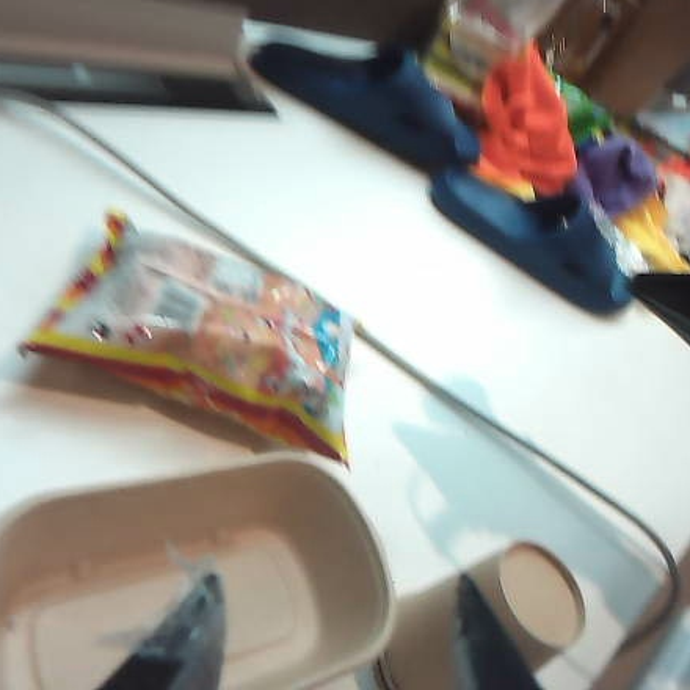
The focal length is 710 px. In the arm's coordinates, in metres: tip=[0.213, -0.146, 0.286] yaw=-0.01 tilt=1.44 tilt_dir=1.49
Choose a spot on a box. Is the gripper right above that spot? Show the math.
Box: at (126, 566)
Going straight down, the gripper lands: below the picture
Offset right in the picture ≈ -0.011 m
Offset up in the picture ≈ 0.145 m
Picture right, in the arm's axes = (cos(yaw), sin(yaw)) = (cos(-0.01), sin(-0.01)) = (1.000, -0.010)
Picture up, in the arm's axes = (-sin(yaw), cos(yaw)) = (0.010, 1.000)
Move = offset right * picture right + offset up * picture up = -0.011 * (1.000, -0.010) + 0.145 * (0.010, 1.000) = (-0.010, 0.145) m
New position = tip + move = (0.213, -0.146) + (-0.010, 0.145) = (0.203, -0.001) m
Distance to move = sqrt((-0.010)^2 + 0.145^2) = 0.145 m
Lined up (within 0.02 m)? 0.145 >= 0.02, so no
